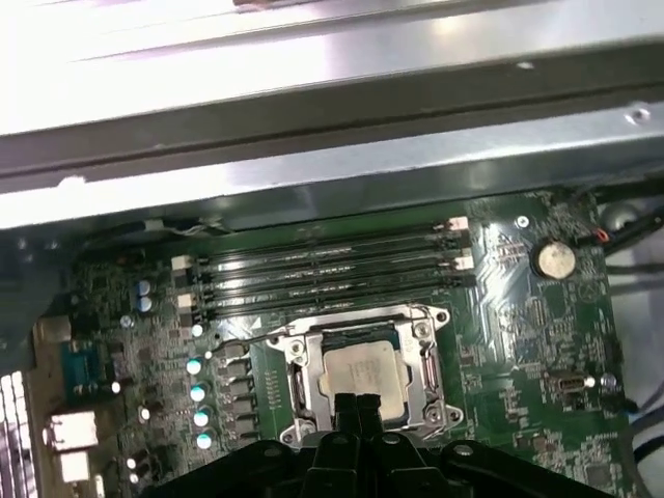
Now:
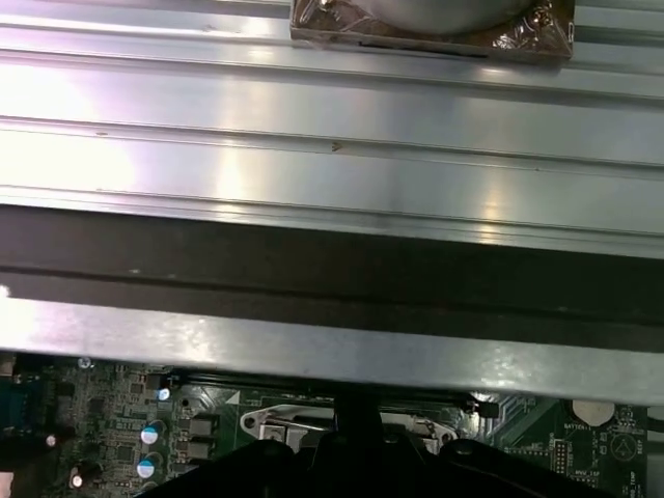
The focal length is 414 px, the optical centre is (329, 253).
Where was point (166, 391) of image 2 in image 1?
[199, 327]
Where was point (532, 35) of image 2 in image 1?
out of view
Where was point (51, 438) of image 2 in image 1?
[115, 384]
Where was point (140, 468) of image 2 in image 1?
[193, 394]
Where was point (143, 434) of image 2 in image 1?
[189, 366]
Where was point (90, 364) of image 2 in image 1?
[131, 322]
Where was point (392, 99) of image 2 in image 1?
[336, 40]
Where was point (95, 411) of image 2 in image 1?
[145, 359]
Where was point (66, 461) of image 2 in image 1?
[132, 404]
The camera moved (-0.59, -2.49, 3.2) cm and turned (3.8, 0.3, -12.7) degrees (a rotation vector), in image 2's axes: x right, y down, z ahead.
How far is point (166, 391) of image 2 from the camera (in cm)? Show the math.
Same point in image 1: (199, 327)
Lens distortion: small
With the camera's turn undone = (199, 327) rotated by (-3.8, -0.3, 12.7) degrees = (179, 324)
Disparity in y = 324 − 391 = -67 px
Pixels from centre = 324 − 253 = 71 px
Depth = (focal length × move down − pixels from centre × move ahead) ÷ disparity = (414 × (-2.49) − 71 × 3.2) ÷ (-67) = (-1030.86 − 227.2) ÷ (-67) = -1258.06 ÷ (-67) = 18.8 cm
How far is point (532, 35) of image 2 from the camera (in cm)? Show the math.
Same point in image 1: out of view, so can't triangulate
Estimated depth ≈ 22.6 cm
